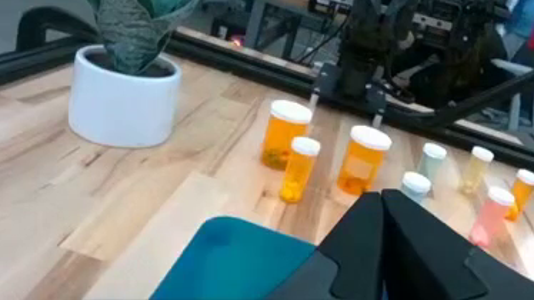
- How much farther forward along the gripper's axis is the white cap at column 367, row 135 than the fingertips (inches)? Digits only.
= 14.7
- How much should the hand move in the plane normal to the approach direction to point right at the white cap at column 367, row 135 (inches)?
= right by 0.9 and down by 4.8
